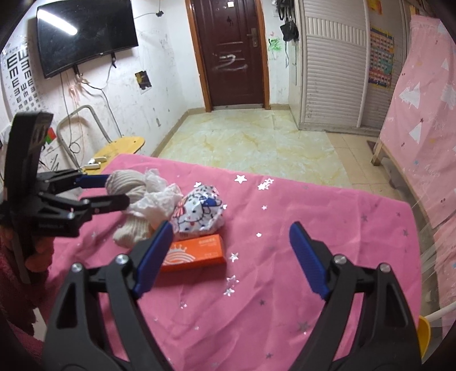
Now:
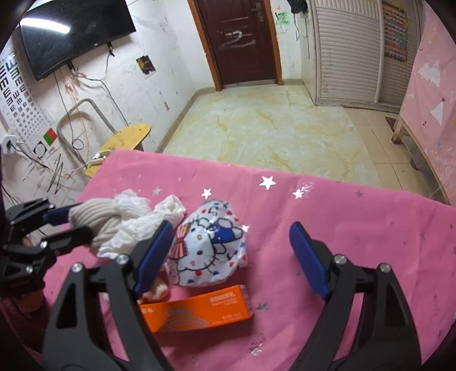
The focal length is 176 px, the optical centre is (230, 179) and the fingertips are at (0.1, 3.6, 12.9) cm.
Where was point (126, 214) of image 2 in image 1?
[151, 188]
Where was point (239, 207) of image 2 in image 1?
[220, 192]
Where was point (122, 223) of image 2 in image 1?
[147, 193]
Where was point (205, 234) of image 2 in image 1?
[198, 201]
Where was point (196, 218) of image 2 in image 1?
[192, 194]
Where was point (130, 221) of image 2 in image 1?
[153, 193]
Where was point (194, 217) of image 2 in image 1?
[190, 194]
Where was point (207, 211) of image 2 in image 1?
[200, 189]
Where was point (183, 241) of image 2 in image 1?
[183, 206]
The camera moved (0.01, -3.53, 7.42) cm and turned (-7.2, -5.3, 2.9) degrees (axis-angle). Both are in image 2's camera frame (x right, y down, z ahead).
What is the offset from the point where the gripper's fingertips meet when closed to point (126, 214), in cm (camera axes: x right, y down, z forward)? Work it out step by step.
In image 1: (151, 188)
Lens distortion: too large to triangulate
Depth by eye ~ 12.7 cm
Right of the camera ~ -8.8 cm
Down from the camera ~ 2.9 cm
From the fingertips = (right, down, depth) - fingertips = (-8.8, 2.9, 12.7) - (0.1, 3.6, 12.9) = (-8.9, -0.7, -0.2) cm
Would the fingertips close on that exact spot? no
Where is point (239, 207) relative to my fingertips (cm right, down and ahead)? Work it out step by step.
In image 1: (220, 192)
Lens distortion: small
With the camera's turn undone = (220, 192) rotated by (7.2, 5.3, -2.9) degrees = (236, 170)
Shift in y = 170 - 207 = -37 px
Pixels from centre = 170 - 179 = -9 px
Depth = (focal length * move down - pixels from centre * move ahead) / shift = (176 * (-3.53) - (-9) * 7.42) / (-37) = (-621.28 - (-66.78)) / (-37) = -554.5 / (-37) = 15.0 cm
Right of the camera = (x - centre x) * depth / focal length = (239 - 230) * 15.0 / 176 = 0.8 cm
Down from the camera = (y - centre y) * depth / focal length = (207 - 179) * 15.0 / 176 = 2.4 cm
From the fingertips = (right, down, depth) - fingertips = (0.8, 2.4, 15.0) - (0.1, 3.6, 12.9) = (0.7, -1.2, 2.1) cm
Would the fingertips close on that exact spot? no
